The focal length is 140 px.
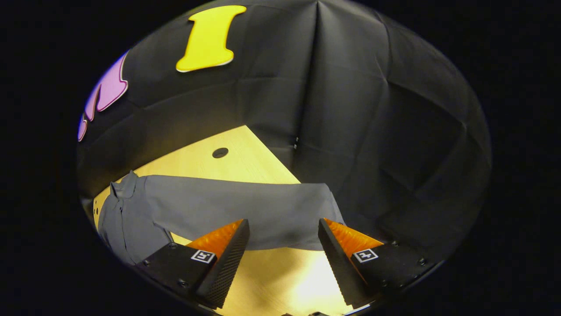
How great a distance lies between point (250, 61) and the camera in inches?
13.19

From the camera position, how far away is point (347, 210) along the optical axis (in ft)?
2.073

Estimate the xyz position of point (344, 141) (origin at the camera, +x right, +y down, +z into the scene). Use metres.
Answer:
(0.227, -0.082, 0.469)

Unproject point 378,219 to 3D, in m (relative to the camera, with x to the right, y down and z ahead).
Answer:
(0.498, 0.337, 0.540)

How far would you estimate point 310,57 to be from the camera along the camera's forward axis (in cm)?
37.4

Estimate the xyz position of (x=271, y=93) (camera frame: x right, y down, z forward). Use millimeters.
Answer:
(-36, -287, 466)

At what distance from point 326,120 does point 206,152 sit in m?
0.413

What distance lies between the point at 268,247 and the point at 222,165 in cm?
25.0

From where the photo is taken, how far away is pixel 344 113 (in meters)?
0.414

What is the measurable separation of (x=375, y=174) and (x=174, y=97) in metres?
0.794

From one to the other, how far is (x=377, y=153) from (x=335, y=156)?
6.73 inches

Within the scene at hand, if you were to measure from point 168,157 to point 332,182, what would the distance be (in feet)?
2.226

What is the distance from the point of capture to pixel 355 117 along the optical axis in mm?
409

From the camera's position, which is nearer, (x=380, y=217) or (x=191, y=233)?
(x=191, y=233)

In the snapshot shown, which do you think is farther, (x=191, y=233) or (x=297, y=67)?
(x=297, y=67)

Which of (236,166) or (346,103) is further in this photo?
(346,103)

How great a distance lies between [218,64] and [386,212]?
947 millimetres

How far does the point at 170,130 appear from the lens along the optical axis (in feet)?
1.239

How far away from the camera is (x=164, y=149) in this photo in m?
0.412

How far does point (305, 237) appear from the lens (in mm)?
193

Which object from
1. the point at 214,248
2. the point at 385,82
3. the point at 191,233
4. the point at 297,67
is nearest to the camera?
the point at 214,248

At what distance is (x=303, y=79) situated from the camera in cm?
46.3

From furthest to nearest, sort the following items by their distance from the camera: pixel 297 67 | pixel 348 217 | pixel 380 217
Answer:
pixel 348 217
pixel 380 217
pixel 297 67
